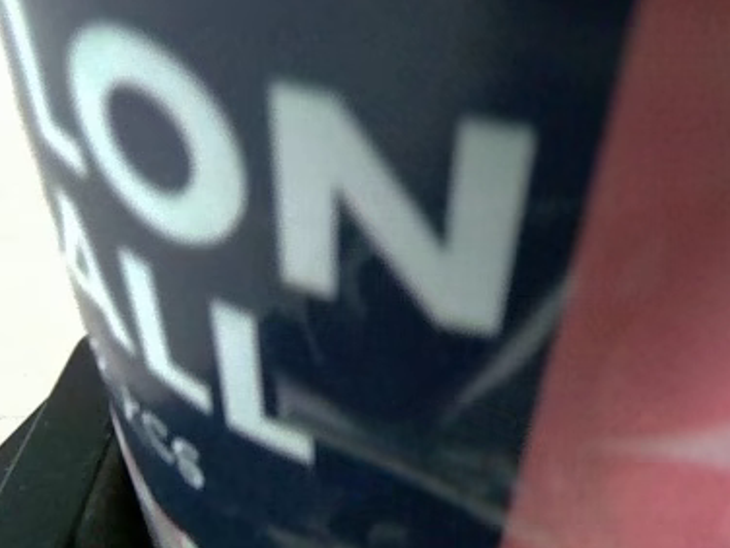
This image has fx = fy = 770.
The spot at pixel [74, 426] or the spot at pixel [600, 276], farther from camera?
spot at pixel [74, 426]
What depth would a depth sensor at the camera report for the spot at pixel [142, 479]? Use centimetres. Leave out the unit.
6.2
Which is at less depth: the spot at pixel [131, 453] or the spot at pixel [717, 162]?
spot at pixel [717, 162]
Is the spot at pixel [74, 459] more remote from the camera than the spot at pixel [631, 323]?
yep
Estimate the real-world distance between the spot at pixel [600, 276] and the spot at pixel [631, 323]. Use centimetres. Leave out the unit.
0.4
